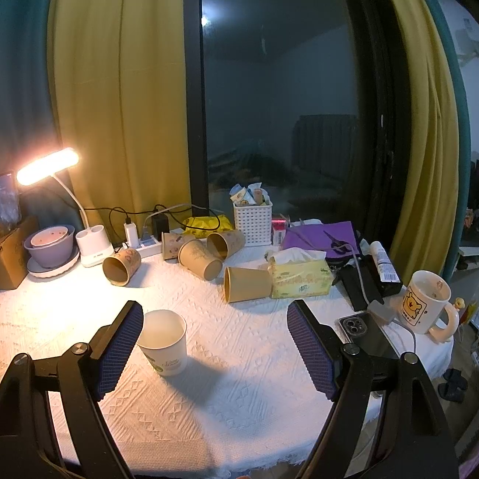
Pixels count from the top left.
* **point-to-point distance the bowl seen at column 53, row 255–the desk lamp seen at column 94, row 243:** 5.0 inches.
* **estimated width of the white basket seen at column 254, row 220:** 3.8 inches.
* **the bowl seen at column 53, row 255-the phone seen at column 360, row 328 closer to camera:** The phone.
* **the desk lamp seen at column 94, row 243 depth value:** 22.6 inches.
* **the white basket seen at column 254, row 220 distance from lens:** 22.9 inches.
